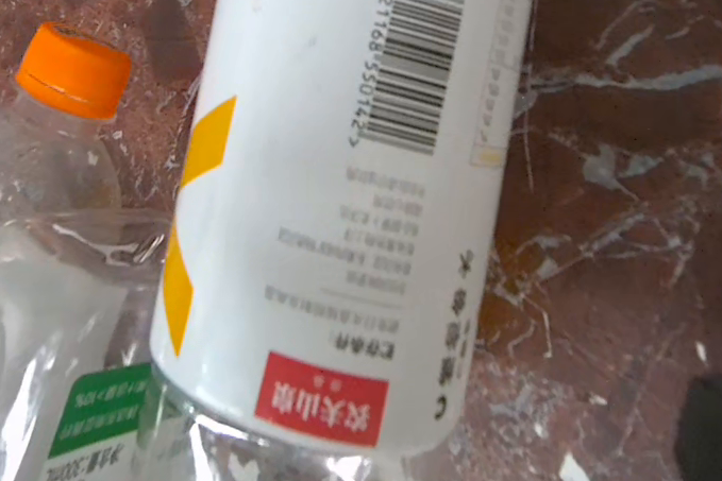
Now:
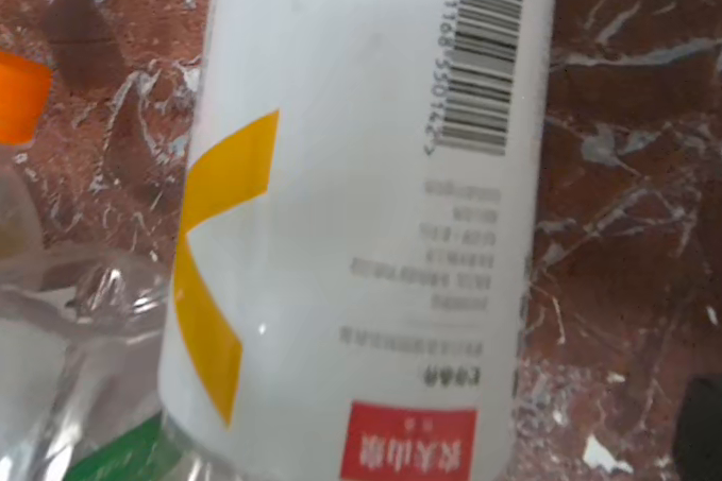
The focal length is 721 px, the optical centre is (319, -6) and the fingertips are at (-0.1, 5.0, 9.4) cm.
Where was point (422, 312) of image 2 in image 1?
[338, 284]
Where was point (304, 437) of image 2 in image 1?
[231, 376]
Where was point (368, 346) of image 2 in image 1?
[287, 306]
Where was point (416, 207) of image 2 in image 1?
[338, 190]
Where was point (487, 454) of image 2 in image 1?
[401, 426]
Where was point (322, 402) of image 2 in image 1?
[246, 348]
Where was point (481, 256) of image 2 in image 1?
[400, 243]
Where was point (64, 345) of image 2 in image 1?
[96, 284]
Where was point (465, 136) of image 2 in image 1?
[391, 133]
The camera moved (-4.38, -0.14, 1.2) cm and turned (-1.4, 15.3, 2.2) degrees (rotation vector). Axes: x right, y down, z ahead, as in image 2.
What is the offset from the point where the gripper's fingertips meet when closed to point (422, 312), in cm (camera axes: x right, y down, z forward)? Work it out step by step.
Same point in image 1: (338, 284)
Lens distortion: small
Corrected for the turn = (338, 284) rotated by (1.4, -15.3, -2.2) degrees = (154, 274)
Shift in x = 154 - 422 = -268 px
Pixels from centre = 154 - 319 = -165 px
Depth = (focal length * move right - pixels from centre * move ahead) / shift = (721 * (-4.38) - (-165) * 1.2) / (-268) = (-3157.98 - (-198)) / (-268) = -2959.98 / (-268) = 11.0 cm
Right of the camera ~ 1.6 cm
Down from the camera ~ 4.6 cm
Offset = (right, down, depth) - fingertips = (1.6, 4.6, 11.0) - (-0.1, 5.0, 9.4) = (1.7, -0.4, 1.6) cm
If I closed now, would that point be between the fingertips? no
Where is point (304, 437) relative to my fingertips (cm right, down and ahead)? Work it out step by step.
Same point in image 1: (231, 376)
Lens distortion: small
Corrected for the turn = (231, 376) rotated by (1.4, -15.3, -2.2) degrees = (42, 386)
Shift in x = 42 - 304 = -262 px
Pixels from centre = 42 - 319 = -277 px
Depth = (focal length * move right - pixels from centre * move ahead) / shift = (721 * (-4.38) - (-277) * 1.2) / (-262) = (-3157.98 - (-332.4)) / (-262) = -2825.58 / (-262) = 10.8 cm
Right of the camera ~ -0.2 cm
Down from the camera ~ 6.2 cm
Offset = (right, down, depth) - fingertips = (-0.2, 6.2, 10.8) - (-0.1, 5.0, 9.4) = (-0.1, 1.2, 1.4) cm
If I closed now, would that point be between the fingertips? maybe
